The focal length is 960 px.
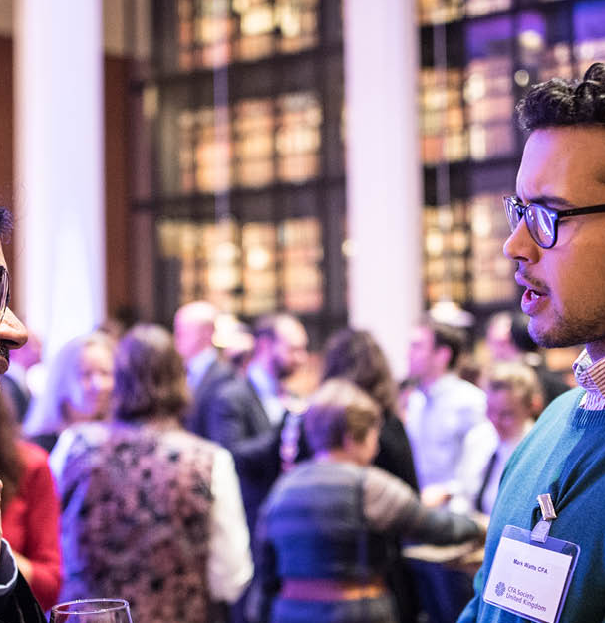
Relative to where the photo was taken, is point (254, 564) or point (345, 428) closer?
point (345, 428)

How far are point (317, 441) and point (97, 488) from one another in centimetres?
67

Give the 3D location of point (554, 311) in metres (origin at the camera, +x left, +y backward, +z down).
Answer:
(-0.34, -1.30, 0.00)

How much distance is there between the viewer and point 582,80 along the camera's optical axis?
1.31 meters

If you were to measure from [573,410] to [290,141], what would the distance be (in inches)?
388

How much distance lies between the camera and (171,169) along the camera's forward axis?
1196 cm

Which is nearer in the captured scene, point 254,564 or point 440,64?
point 254,564

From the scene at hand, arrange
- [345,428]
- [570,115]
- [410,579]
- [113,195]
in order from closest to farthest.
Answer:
1. [570,115]
2. [345,428]
3. [410,579]
4. [113,195]

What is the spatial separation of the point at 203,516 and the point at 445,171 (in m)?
7.65

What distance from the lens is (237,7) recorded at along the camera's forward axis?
11.2 m

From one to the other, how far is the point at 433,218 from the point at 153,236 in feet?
12.9

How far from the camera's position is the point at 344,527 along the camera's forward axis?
2.71 meters

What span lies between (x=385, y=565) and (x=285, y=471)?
4.14ft

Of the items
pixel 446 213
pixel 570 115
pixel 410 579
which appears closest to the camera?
pixel 570 115

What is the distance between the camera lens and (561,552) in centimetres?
118

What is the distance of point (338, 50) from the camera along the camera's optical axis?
418 inches

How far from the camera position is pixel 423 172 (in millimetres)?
9855

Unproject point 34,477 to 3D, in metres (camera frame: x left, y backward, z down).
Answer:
(0.68, -2.40, 0.42)

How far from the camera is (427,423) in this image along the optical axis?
4659mm

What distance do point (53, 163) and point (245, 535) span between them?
3700 millimetres

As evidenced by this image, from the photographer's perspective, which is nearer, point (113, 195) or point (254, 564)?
point (254, 564)

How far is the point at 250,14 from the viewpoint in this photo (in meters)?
11.1

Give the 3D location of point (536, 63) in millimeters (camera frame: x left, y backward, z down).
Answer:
(-2260, -9493, -2395)
